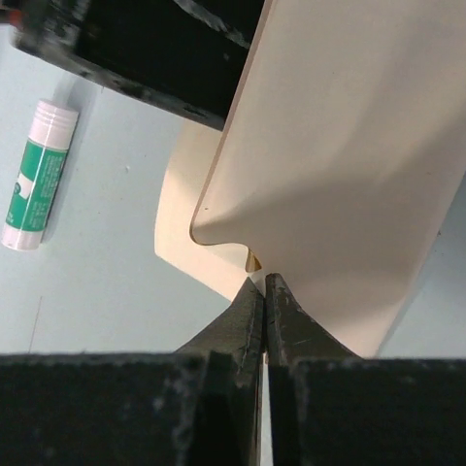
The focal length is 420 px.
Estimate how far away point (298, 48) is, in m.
0.122
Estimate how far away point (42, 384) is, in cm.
3.3
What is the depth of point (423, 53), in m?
0.116
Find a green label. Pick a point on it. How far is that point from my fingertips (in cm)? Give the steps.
Where the fingertips would meet: pixel (263, 283), depth ≈ 14.9 cm
Green label: pixel (40, 170), depth ≈ 21.6 cm
Ahead = object depth - fingertip depth = 21.6 - 14.9 = 6.7 cm
Right of the fingertips ≈ -11.7 cm
Down from the fingertips ≈ -5.1 cm
Total distance = √(ahead² + right² + down²) = √(6.7² + (-11.7)² + (-5.1)²) = 14.4 cm
